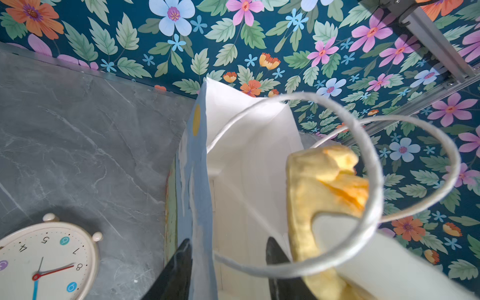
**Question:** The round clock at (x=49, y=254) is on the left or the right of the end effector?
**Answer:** Left.

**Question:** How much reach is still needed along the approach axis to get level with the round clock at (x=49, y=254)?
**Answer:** 8.6 cm.

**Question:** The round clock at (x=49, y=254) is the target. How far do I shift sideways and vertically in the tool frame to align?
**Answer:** Left by 24.6 cm, down by 13.2 cm.

